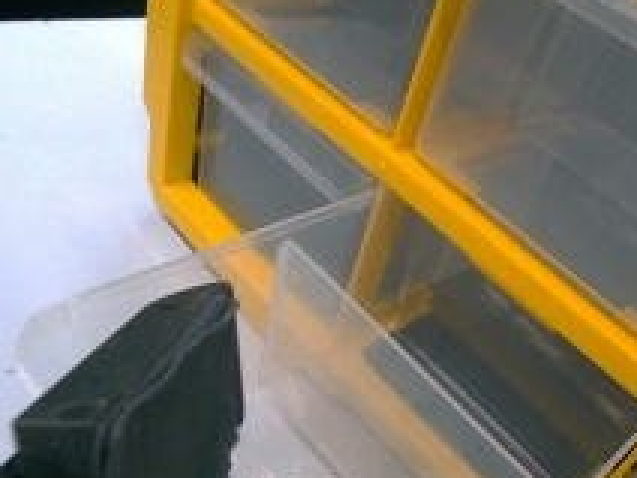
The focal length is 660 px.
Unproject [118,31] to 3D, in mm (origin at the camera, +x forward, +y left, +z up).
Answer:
(505, 137, 146)

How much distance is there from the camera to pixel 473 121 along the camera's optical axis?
0.648 feet

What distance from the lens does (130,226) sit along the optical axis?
0.349m

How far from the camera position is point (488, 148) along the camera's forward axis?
0.641ft

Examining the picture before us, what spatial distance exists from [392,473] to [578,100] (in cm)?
12.8

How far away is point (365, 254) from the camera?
0.246 meters

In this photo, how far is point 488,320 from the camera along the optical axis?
8.43 inches

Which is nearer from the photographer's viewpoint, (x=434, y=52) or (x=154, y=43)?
(x=434, y=52)

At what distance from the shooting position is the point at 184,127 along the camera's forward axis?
0.327 meters

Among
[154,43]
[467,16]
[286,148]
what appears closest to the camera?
[467,16]

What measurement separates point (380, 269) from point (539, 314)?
73mm

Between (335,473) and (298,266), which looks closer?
(298,266)

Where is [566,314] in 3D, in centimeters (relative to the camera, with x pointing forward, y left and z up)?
(18.1, -7.2, -2.2)

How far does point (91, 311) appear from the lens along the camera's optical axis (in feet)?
0.567

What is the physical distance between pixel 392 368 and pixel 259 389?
0.090 metres

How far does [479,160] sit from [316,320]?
7.2 centimetres

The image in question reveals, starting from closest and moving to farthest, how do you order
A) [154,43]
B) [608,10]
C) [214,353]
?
1. [214,353]
2. [608,10]
3. [154,43]

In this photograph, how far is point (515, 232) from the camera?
0.641ft

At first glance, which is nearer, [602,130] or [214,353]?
[214,353]

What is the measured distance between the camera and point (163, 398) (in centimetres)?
7.7

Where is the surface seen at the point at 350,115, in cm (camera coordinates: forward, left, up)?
(23.7, -1.2, 4.4)

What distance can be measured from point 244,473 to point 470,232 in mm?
126
